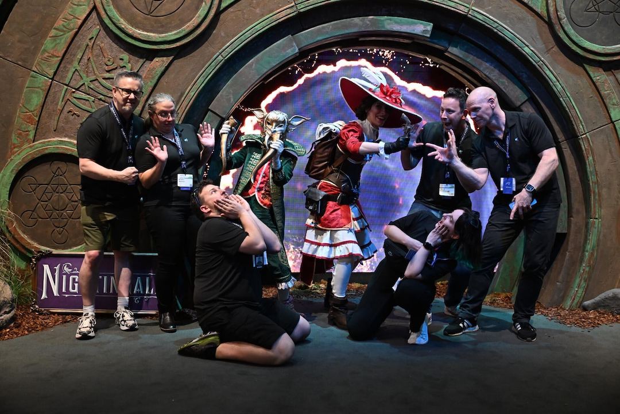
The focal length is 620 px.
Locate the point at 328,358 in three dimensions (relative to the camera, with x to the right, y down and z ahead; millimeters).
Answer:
(115, 932, 3828)

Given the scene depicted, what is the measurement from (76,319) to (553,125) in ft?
13.9

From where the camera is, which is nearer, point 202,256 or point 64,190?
point 202,256

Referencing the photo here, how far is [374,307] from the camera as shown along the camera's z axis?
169 inches

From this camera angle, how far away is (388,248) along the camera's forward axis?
4312 millimetres

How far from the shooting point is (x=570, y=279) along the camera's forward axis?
536 centimetres

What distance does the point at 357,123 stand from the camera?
472cm

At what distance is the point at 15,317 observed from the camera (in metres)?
4.52

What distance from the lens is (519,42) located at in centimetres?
525

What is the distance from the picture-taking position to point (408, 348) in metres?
4.10

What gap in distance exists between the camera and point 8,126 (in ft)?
16.1

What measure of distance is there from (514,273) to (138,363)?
11.8 ft

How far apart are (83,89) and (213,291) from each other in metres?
2.26

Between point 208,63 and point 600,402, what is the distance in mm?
3693

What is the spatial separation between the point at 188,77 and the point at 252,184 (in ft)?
3.56

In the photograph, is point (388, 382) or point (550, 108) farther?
point (550, 108)

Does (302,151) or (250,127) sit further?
(250,127)

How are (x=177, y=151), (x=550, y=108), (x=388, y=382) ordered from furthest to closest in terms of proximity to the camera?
(x=550, y=108)
(x=177, y=151)
(x=388, y=382)

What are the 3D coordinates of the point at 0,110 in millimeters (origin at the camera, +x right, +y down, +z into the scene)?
(-2444, -765, 4910)

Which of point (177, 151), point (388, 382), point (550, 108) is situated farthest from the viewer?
point (550, 108)

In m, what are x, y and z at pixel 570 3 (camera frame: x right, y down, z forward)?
(2.19, -1.71, 5.22)

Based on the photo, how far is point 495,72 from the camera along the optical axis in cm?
538

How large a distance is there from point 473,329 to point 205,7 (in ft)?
10.7
